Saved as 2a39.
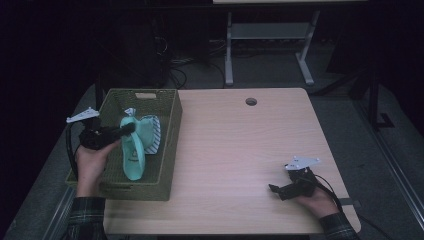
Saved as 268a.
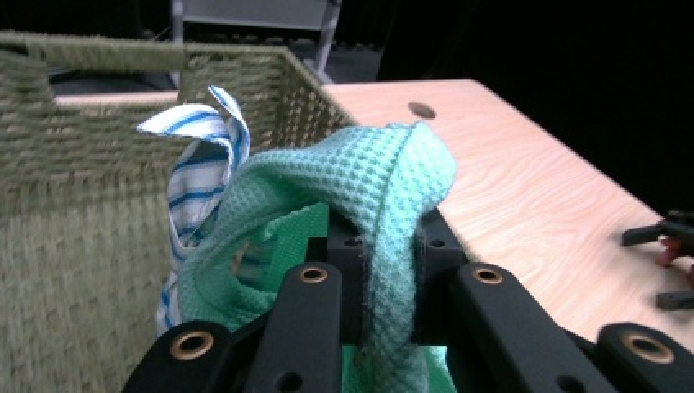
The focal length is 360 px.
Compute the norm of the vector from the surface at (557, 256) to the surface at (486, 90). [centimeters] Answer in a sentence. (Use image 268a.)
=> The surface at (486, 90) lies at a distance from the surface at (557, 256) of about 42.7 centimeters.
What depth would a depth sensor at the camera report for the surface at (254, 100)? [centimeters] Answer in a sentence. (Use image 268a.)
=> Relative to the camera, the surface at (254, 100) sits at a depth of 32.0 centimeters.
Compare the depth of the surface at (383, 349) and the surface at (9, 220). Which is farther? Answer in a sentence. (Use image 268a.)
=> In terms of distance to the camera, between the surface at (383, 349) and the surface at (9, 220) the larger belongs to the surface at (9, 220).
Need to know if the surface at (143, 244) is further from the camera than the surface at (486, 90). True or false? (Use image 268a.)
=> false
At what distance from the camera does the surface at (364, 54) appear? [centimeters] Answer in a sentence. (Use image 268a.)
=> Looking through the camera, the surface at (364, 54) is about 244.0 centimeters away.
